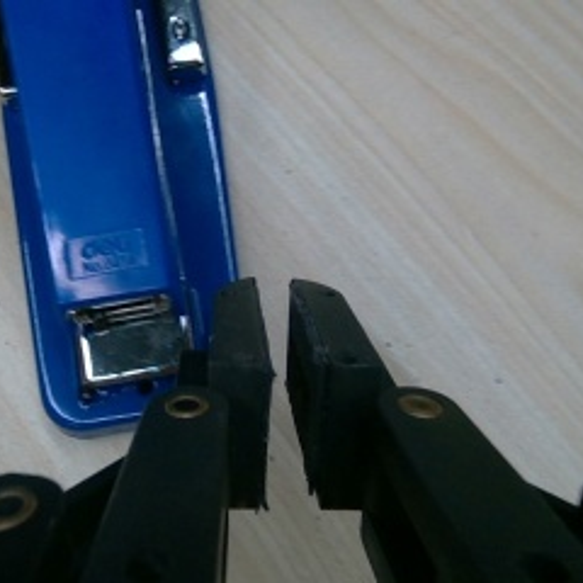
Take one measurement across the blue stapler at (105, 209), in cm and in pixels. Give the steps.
Real size ≈ 5.3 cm
Edges: (17, 221), (224, 193)
Size in the image = √((224 - 17)² + (221 - 193)²) = 209 px
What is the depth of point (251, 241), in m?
0.139
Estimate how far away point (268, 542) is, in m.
0.120
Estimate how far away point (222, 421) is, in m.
0.064
